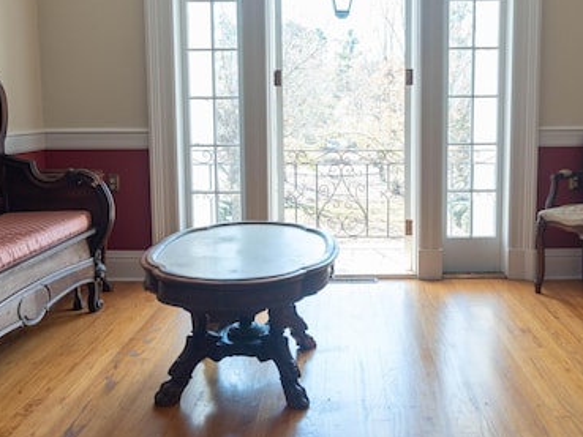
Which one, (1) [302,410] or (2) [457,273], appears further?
(2) [457,273]

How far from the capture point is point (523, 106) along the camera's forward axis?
3531 millimetres

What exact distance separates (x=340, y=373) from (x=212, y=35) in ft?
7.51

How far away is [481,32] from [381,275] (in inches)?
66.1

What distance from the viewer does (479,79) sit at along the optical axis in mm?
3636

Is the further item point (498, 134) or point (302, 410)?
point (498, 134)

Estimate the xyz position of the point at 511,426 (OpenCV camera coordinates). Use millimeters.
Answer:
(756, 715, 2024)

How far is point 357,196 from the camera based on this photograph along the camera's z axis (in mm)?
4782

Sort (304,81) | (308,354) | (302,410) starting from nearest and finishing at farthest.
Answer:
(302,410)
(308,354)
(304,81)

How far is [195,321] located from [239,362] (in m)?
0.45

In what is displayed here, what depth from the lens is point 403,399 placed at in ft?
7.37

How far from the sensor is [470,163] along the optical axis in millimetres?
3738

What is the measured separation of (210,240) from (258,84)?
139cm

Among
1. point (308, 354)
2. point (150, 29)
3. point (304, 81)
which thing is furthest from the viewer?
point (304, 81)

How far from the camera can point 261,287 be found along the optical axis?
2.03 meters

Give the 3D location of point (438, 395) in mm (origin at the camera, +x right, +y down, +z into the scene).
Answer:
(564, 673, 2265)

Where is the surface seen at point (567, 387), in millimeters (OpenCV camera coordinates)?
(1080, 659, 2270)

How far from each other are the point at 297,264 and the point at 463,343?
3.35 ft

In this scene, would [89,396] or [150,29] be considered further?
[150,29]

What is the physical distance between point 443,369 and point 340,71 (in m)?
2.50

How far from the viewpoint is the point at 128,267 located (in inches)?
155

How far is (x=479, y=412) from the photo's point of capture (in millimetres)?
2124

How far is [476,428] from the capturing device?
2.03 m
